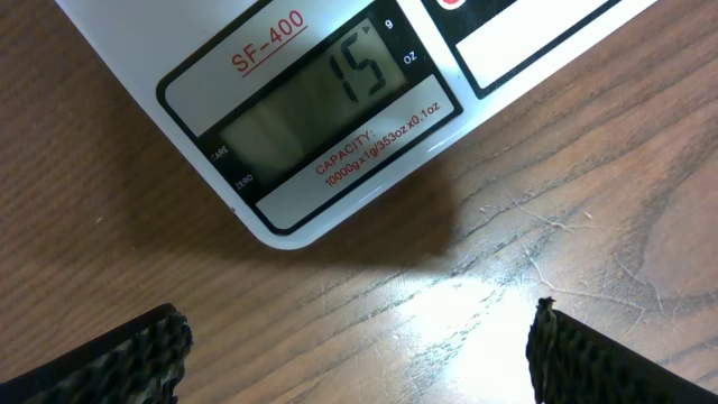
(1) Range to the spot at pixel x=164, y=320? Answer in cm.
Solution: Close to 8.9 cm.
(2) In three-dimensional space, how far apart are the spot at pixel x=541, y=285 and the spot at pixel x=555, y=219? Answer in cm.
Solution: Roughly 2.5 cm.
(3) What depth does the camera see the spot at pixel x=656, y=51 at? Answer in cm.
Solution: Somewhere near 11.7 cm.
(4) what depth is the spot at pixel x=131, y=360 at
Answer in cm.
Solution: 7.7 cm from the camera.
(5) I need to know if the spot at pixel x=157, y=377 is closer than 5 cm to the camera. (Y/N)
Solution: N
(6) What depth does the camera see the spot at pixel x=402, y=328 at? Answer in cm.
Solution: 13.6 cm or so.
